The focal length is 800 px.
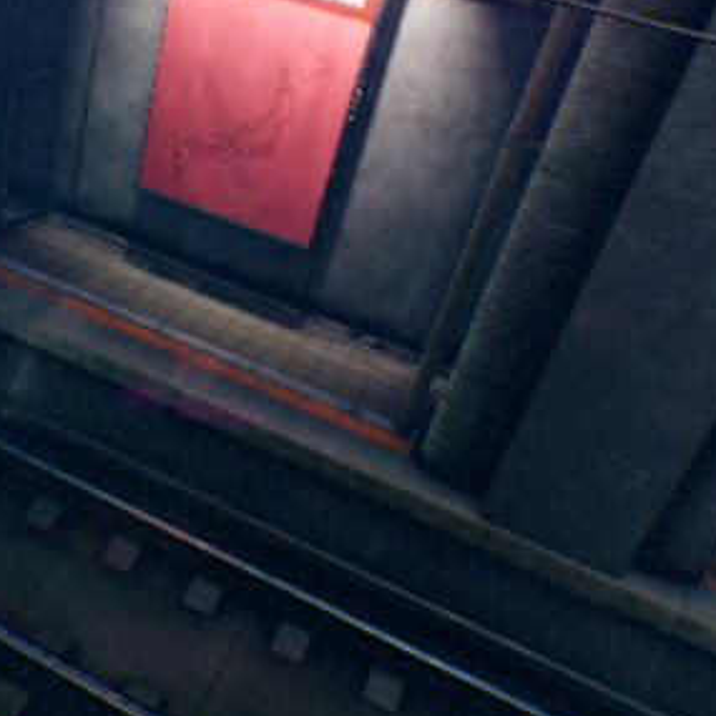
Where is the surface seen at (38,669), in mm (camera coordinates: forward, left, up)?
(7266, 2926, -2791)

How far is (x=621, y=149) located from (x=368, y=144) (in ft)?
12.4

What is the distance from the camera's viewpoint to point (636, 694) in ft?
31.0

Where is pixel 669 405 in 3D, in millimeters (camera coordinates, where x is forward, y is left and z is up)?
(8226, -2831, -377)

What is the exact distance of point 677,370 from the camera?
8.05m

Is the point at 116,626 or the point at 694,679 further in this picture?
the point at 694,679

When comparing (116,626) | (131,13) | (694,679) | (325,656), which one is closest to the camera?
(116,626)

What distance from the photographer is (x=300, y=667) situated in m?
8.49

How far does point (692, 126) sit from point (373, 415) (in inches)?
195

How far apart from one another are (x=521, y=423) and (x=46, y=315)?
5917mm

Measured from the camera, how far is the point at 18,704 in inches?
276

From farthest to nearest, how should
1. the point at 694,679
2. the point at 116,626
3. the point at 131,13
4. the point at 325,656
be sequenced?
the point at 131,13, the point at 694,679, the point at 325,656, the point at 116,626

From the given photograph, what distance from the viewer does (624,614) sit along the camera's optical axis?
9441 mm

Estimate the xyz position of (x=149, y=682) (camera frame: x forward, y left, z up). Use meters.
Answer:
(7.73, 2.01, -3.00)

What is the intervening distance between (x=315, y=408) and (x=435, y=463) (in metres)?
1.57

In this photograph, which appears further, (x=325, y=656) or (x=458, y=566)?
(x=458, y=566)

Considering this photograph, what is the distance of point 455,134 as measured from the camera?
33.5 feet

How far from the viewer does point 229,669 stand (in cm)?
818

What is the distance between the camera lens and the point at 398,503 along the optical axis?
9496mm

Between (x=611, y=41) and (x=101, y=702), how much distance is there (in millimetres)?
7355

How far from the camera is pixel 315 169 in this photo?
10.1 m

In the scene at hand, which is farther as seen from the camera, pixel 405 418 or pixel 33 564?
pixel 405 418

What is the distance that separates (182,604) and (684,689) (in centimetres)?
527
